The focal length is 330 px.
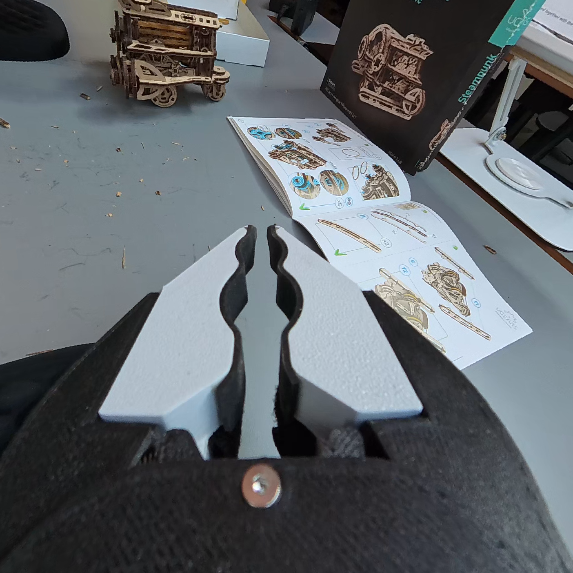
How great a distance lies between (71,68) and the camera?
0.992 ft

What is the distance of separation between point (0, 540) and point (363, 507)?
53 millimetres

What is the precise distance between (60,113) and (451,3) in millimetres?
353

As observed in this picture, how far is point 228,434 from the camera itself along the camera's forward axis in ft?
0.535

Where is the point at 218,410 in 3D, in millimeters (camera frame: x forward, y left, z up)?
(73, 15, -26)

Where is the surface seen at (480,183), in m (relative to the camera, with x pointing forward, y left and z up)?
(0.395, -0.228, 0.125)

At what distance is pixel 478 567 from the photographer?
47mm

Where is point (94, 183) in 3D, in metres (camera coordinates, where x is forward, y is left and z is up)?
(0.226, 0.141, 0.076)

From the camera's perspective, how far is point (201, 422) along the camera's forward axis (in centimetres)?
7.1

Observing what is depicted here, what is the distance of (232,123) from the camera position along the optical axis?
1.058ft

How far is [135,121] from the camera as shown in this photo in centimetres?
28.2

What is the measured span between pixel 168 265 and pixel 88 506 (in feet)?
0.558

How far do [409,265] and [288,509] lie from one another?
240mm

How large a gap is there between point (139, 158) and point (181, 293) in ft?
0.701

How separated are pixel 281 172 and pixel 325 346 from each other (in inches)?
8.93

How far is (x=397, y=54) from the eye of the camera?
32.9 cm

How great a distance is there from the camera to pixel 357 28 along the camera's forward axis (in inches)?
14.25

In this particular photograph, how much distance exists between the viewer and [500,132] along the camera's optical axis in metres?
0.457
